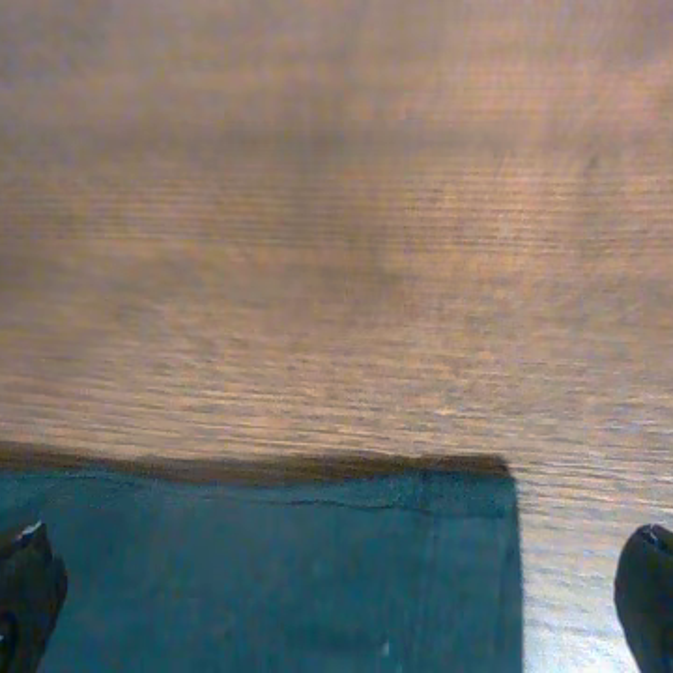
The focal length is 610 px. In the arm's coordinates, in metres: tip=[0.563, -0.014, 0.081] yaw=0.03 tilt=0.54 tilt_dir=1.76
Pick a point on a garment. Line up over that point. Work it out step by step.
Garment: pixel (350, 572)
Going straight down, the gripper lands at: (366, 481)
Error right in the image ≈ -0.005 m
Error up in the image ≈ -0.027 m
Image right, in the arm's axes = (cos(yaw), sin(yaw)) = (cos(0.03), sin(0.03)) = (1.000, 0.030)
Image up, in the arm's axes = (-sin(yaw), cos(yaw)) = (-0.030, 1.000)
Move = error right * image right + error up * image up = -0.005 * (1.000, 0.030) + (-0.027) * (-0.030, 1.000) = (-0.004, -0.027) m
New position = tip + move = (0.563, -0.014) + (-0.004, -0.027) = (0.559, -0.041) m
Length of the move = sqrt((-0.004)^2 + (-0.027)^2) = 0.027 m
Lined up before moving (within 0.02 m)? 0.027 >= 0.02, so no
